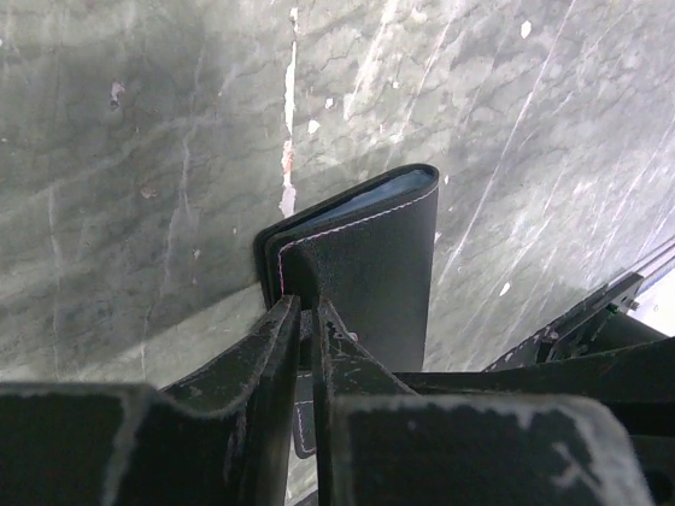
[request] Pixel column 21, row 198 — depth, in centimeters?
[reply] 10.1 cm
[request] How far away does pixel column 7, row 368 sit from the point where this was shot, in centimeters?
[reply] 11.6 cm
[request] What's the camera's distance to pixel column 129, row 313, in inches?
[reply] 5.2 in
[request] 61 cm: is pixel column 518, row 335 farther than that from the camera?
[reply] no
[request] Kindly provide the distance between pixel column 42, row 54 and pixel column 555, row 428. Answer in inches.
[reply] 4.3 in
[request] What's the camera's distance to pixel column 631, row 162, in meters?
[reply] 0.352 m
